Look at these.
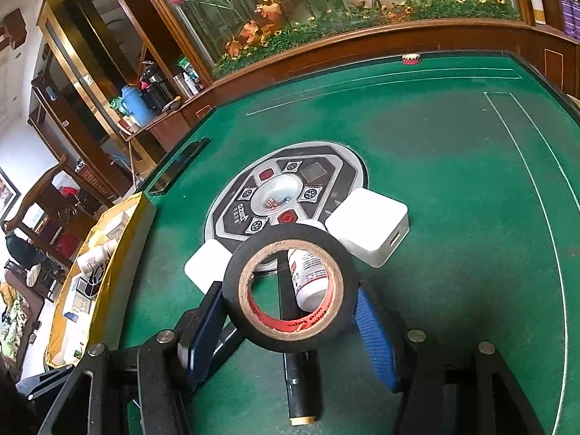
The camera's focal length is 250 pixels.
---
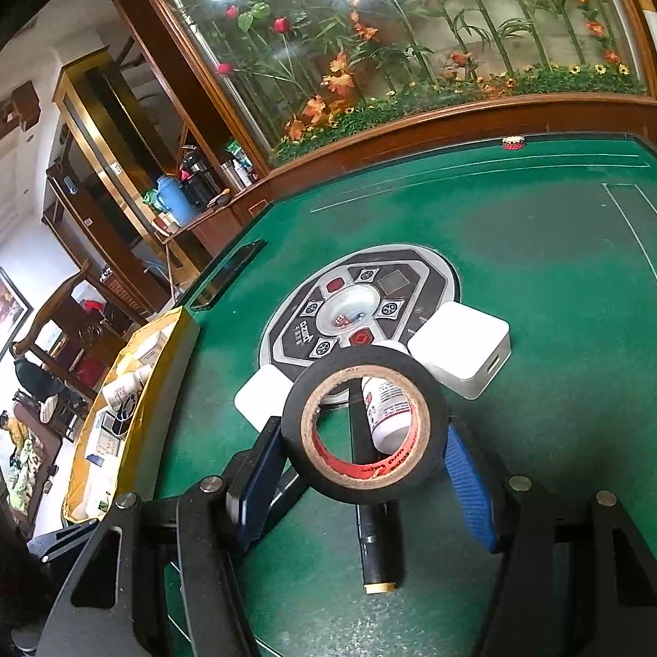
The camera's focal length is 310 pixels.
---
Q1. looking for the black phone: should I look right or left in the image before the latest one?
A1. Left

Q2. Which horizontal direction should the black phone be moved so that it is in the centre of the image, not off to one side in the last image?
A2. Right

